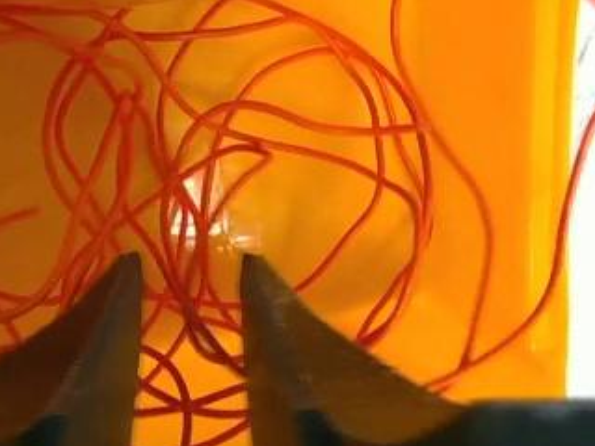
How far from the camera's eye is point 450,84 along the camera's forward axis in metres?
0.176

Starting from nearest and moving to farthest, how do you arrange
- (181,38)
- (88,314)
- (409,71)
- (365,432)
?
(365,432) < (88,314) < (181,38) < (409,71)

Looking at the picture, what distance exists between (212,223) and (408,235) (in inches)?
2.12

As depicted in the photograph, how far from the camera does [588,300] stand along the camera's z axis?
242 millimetres

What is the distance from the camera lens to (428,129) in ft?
0.610

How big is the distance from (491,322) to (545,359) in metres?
0.014

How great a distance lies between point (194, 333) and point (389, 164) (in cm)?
6.7

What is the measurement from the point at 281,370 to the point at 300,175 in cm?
10.0

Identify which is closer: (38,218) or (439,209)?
(38,218)

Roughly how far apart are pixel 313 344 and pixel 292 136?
0.097m

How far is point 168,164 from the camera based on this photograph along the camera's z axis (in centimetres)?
17.5

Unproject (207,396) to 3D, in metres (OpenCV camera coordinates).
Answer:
(-0.022, 0.042, 0.176)

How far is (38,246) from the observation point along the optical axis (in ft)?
0.562

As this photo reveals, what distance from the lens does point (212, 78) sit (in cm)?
17.4

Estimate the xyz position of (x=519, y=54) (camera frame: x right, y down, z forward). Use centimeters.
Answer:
(4.6, -3.5, 15.7)

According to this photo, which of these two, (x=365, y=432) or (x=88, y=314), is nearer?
(x=365, y=432)

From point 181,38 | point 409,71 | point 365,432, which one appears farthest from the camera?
point 409,71

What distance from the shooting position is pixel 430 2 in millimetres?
177

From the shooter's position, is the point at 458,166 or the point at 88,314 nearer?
the point at 88,314

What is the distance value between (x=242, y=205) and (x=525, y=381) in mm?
78

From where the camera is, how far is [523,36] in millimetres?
155

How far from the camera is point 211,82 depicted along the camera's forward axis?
0.572 feet

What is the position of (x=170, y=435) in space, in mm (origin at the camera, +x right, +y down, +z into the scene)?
(-30, 50, 171)
